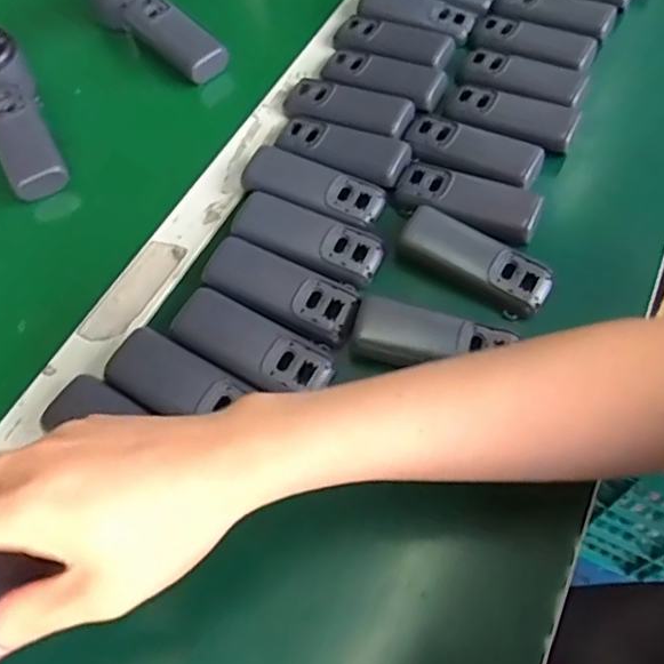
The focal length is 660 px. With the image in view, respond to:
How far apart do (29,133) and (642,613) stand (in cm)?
59.5

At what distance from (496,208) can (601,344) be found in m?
0.171

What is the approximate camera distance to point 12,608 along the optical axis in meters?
0.287

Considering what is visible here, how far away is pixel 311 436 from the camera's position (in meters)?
0.300

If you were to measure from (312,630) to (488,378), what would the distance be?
0.279m

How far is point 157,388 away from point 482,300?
0.215 metres

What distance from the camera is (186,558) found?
29.0 centimetres

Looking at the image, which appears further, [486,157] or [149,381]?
[486,157]

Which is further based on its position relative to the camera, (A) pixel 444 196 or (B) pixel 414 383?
(A) pixel 444 196

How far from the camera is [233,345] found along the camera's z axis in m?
0.424

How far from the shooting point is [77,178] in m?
0.574

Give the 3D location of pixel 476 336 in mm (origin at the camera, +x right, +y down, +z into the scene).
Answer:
(91, 2, 418)

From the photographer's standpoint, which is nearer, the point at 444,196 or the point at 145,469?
the point at 145,469

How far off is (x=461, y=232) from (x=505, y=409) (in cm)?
18.4

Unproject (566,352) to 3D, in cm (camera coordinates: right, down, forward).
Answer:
(11.3, 1.0, 31.8)

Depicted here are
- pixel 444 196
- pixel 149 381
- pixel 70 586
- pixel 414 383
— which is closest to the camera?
pixel 70 586

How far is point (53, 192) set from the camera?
515 millimetres

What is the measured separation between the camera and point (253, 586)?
49.9cm

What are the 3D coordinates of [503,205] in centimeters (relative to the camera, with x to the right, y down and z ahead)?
(12.2, -9.0, 45.9)

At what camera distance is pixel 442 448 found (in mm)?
312

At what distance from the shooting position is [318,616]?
1.652 feet

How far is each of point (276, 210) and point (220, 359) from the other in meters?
0.119

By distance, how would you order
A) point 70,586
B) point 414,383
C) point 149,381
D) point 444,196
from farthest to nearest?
point 444,196 > point 149,381 > point 414,383 > point 70,586
